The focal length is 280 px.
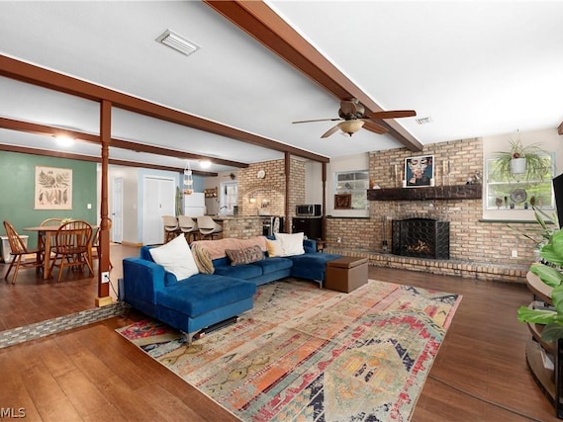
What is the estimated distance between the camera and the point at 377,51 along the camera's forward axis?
254cm

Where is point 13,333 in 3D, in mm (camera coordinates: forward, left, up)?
(2433, 2388, -1090)

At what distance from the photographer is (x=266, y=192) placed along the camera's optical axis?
8.07 m

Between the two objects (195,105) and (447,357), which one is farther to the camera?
(195,105)

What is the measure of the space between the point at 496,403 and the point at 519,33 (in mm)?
2730

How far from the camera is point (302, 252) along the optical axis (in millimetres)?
4847

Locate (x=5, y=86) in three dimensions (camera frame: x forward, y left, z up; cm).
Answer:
(312, 316, 142)

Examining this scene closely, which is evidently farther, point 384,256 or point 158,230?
point 158,230

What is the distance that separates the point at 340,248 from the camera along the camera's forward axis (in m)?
6.87

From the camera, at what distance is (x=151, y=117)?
160 inches

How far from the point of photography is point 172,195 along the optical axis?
923 centimetres

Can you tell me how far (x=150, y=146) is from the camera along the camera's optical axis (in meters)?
6.06

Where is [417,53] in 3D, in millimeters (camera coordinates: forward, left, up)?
(2573, -1206, 1408)

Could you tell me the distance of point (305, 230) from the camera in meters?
7.21

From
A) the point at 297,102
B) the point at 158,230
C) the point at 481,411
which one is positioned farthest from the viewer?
the point at 158,230

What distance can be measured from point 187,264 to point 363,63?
2.76 metres

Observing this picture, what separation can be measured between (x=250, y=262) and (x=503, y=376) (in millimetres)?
2843

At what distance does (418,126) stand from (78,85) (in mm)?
4733

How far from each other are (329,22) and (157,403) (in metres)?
2.86

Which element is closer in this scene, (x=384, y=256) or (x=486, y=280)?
(x=486, y=280)

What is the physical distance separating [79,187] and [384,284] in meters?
7.35

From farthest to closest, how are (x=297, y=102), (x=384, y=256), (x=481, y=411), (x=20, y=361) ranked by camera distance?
(x=384, y=256) > (x=297, y=102) > (x=20, y=361) > (x=481, y=411)

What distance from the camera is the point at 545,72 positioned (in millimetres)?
2973
